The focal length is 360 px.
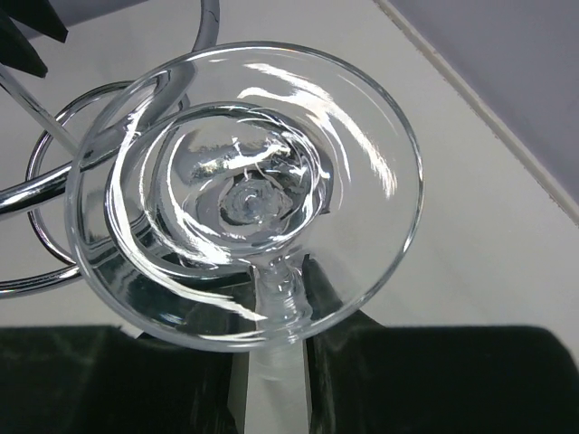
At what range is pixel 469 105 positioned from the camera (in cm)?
36.8

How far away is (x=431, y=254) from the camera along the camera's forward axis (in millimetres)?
297

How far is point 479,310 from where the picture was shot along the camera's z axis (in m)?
0.27

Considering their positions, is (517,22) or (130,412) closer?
(130,412)

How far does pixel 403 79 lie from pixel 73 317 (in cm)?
40.5

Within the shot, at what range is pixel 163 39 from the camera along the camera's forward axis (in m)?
0.47

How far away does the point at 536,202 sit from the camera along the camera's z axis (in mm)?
310

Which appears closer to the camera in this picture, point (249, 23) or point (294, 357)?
point (294, 357)

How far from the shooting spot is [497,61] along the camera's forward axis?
34.1 centimetres

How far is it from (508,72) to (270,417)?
36.6 centimetres

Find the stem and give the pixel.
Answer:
[280,294]

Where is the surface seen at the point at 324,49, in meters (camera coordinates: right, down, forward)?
(0.039, -0.206, 0.430)

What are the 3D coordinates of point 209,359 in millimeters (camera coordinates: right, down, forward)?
(-17, 28, 71)

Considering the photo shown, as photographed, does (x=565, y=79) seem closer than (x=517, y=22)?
Yes

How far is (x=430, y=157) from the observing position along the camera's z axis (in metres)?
0.34

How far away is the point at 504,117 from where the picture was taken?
354 mm

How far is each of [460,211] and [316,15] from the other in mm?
323
